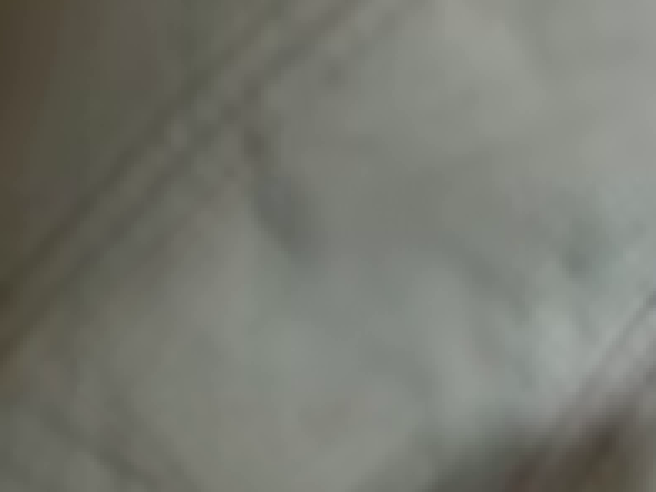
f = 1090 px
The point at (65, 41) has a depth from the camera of five inches.
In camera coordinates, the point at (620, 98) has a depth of five inches.
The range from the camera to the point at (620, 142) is five inches.
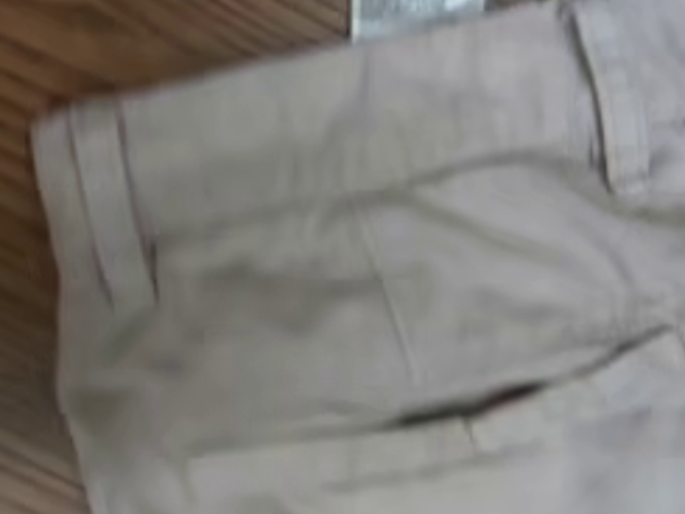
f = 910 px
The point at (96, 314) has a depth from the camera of ten inches.
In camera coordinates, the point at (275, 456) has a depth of eleven inches.
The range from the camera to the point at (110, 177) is ten inches.
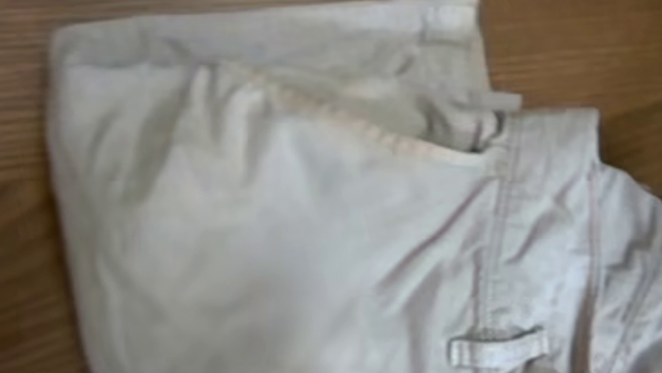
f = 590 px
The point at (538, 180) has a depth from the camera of eleven inches.
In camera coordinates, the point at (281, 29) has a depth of thirteen inches.
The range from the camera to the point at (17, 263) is twelve inches.
